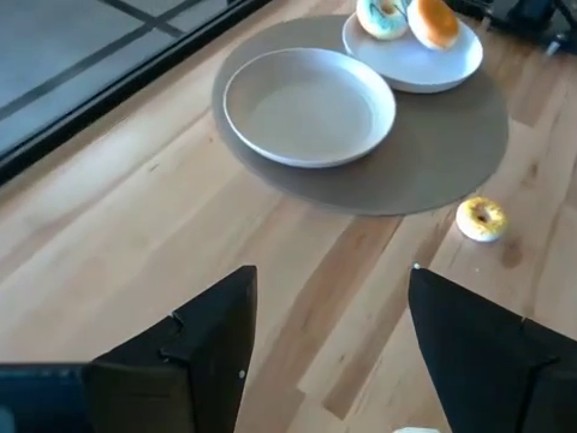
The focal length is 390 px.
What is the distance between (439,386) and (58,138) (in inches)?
19.14

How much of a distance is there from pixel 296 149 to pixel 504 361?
395mm

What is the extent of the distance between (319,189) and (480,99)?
10.78 inches

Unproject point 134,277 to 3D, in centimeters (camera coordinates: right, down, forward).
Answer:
(-14.3, 5.6, 36.7)

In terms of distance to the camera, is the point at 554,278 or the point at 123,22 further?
the point at 123,22

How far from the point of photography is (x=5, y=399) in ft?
0.12

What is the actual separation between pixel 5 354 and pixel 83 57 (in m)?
1.96

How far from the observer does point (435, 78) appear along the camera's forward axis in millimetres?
514

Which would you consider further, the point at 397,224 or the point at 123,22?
the point at 123,22

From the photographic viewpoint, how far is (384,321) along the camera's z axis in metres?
0.34

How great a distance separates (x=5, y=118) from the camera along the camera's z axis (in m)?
1.65

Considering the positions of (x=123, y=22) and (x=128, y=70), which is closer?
(x=128, y=70)

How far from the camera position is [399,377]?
31.9 centimetres

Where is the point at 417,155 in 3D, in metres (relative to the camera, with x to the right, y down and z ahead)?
(0.153, -0.072, 0.453)

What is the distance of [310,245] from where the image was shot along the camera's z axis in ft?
1.27

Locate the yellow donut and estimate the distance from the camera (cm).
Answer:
(480, 217), 39.7 cm

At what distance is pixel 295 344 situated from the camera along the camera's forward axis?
0.33 metres

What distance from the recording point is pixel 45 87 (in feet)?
5.82
